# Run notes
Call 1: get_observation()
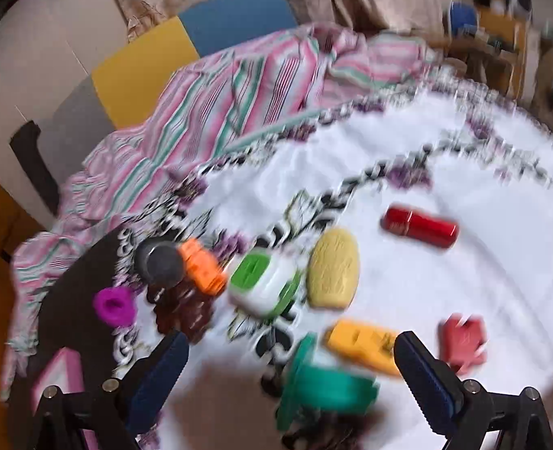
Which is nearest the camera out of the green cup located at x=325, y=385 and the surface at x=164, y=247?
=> green cup located at x=325, y=385
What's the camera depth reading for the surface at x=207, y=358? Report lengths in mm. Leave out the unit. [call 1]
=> 198
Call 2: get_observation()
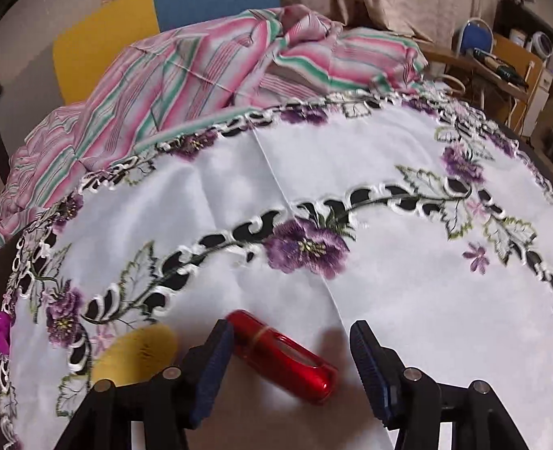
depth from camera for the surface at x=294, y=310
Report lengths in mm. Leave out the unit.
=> 150
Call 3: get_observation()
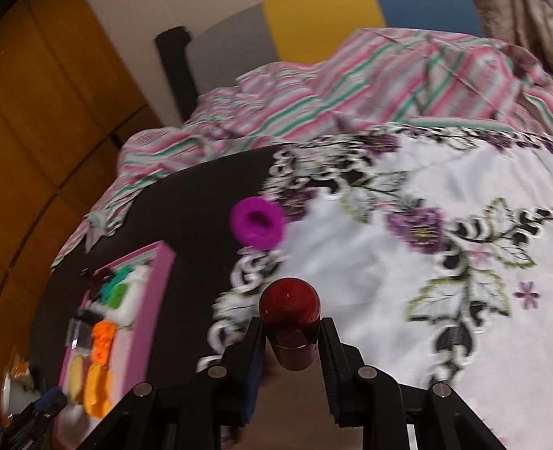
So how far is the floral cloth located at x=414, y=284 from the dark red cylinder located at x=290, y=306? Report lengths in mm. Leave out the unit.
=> 123
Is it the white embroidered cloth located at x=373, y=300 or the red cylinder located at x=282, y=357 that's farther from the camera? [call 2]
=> white embroidered cloth
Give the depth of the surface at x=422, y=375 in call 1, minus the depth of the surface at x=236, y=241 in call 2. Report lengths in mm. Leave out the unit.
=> -120
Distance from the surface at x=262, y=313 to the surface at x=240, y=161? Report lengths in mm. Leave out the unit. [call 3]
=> 356
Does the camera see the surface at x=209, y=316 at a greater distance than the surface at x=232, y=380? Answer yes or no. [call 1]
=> yes
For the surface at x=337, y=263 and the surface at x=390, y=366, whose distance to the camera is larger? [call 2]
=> surface at x=337, y=263
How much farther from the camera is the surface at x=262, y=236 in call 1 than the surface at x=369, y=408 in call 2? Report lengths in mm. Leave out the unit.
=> 168
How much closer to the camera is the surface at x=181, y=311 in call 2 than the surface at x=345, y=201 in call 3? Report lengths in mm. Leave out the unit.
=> 101
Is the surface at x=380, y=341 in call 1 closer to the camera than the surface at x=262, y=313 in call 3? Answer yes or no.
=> no
